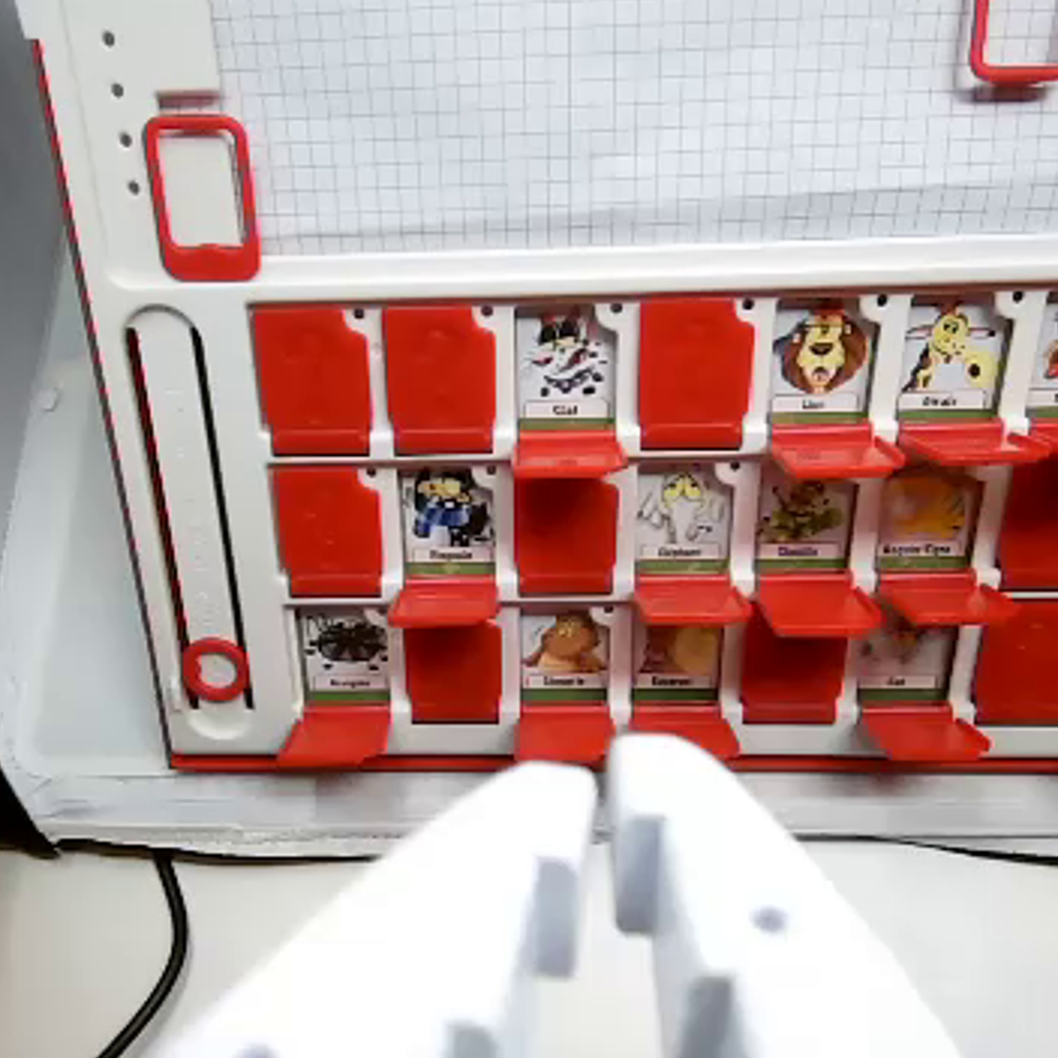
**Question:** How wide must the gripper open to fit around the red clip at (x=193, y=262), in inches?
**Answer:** 0.9 inches.

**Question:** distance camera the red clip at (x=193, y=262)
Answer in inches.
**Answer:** 9.8 inches.

